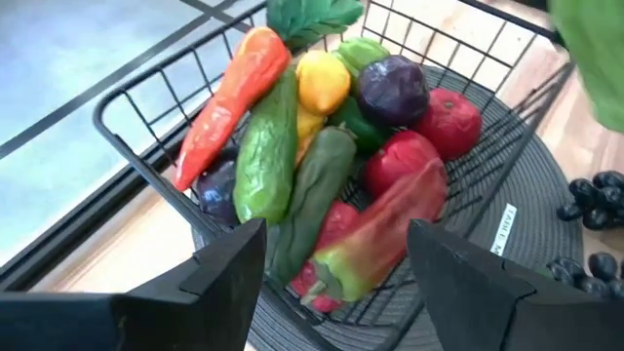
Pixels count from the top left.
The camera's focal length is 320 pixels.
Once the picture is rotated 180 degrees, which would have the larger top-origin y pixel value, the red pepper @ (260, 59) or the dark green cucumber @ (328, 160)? The red pepper
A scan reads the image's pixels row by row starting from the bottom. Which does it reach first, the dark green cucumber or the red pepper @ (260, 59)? The dark green cucumber
